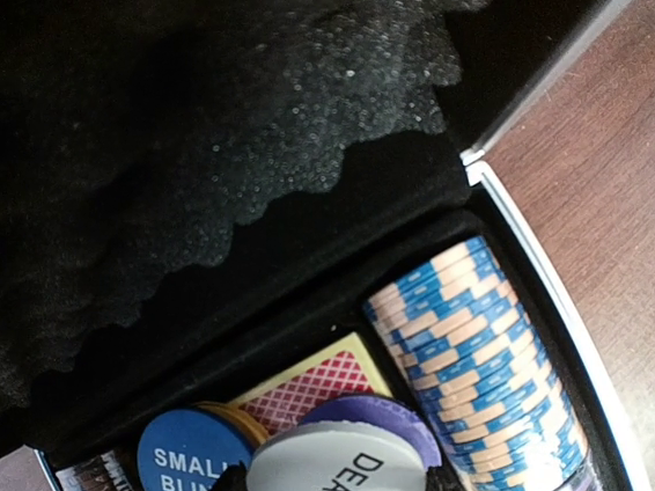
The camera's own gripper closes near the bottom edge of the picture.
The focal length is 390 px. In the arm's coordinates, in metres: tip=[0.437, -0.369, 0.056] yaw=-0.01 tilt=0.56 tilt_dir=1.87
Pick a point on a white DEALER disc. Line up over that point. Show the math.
White DEALER disc: pixel (328, 477)
Where the gripper would land: (335, 488)
Gap right in the picture ≈ -0.002 m
Gap up in the picture ≈ 0.005 m
Picture right, in the arm's axes = (cos(yaw), sin(yaw)) = (cos(-0.01), sin(-0.01)) = (1.000, -0.010)
Picture up, in the arm's axes = (-sin(yaw), cos(yaw)) = (0.010, 1.000)
Move = gap right * picture right + gap up * picture up = -0.002 * (1.000, -0.010) + 0.005 * (0.010, 1.000) = (-0.002, 0.005) m
Target = tip + move = (0.437, -0.369) + (-0.002, 0.005) = (0.435, -0.364) m
Length of the move = sqrt((-0.002)^2 + 0.005^2) = 0.005 m
Lined up already (within 0.02 m)? 0.005 < 0.02, so yes
